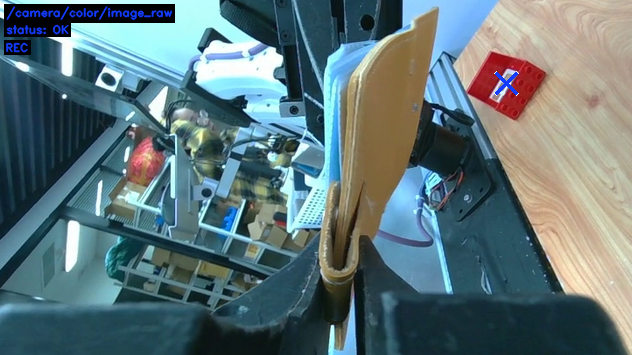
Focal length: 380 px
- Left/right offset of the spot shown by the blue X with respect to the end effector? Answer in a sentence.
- The left-right offset of the spot shown by the blue X with respect to the end effector is 7.2 inches right.
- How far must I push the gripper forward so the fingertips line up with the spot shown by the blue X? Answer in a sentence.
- Along the tool axis, the spot shown by the blue X sits beyond the tool tip by 12.1 inches.
